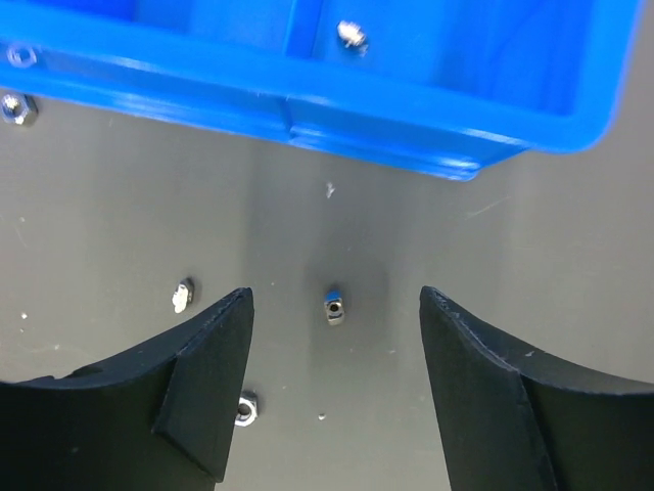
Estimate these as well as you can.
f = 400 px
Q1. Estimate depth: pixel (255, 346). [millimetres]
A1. around 186 millimetres

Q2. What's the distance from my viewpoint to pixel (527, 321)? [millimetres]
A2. around 185 millimetres

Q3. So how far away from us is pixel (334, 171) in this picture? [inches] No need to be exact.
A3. around 7 inches

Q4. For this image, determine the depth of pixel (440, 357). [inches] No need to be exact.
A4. around 5 inches

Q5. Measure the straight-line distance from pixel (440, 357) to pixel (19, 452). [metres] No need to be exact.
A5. around 0.10 metres

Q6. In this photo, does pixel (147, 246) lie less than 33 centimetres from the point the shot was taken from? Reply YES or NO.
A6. YES

